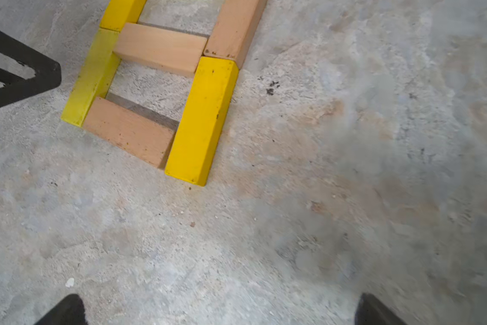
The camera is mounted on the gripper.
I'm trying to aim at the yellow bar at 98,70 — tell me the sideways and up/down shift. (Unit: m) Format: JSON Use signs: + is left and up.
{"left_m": 0.112, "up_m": 0.023}

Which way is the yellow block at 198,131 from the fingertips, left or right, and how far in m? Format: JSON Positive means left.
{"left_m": 0.015}

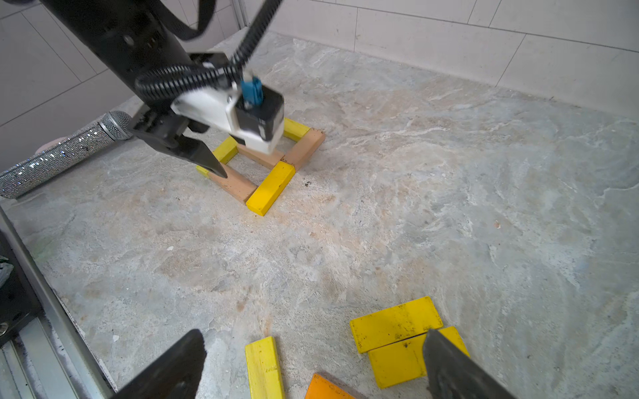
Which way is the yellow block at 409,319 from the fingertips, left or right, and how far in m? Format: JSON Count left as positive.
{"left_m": -0.103}

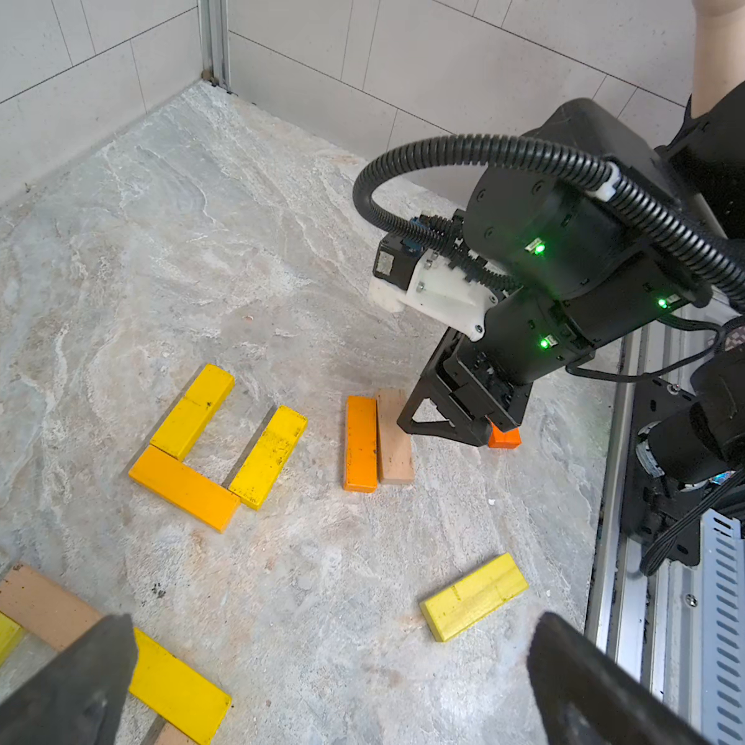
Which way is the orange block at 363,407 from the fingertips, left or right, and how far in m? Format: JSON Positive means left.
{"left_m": -0.031}

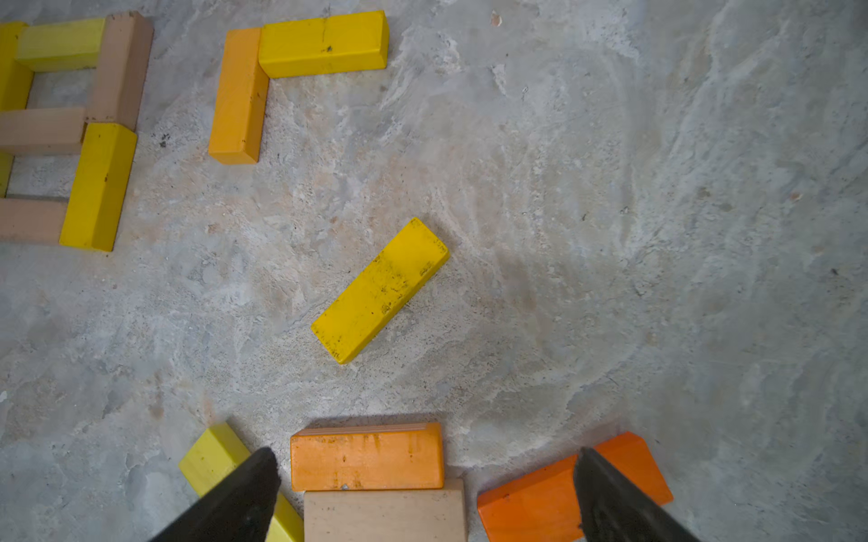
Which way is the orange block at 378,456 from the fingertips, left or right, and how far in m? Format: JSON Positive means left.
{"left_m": 0.025}

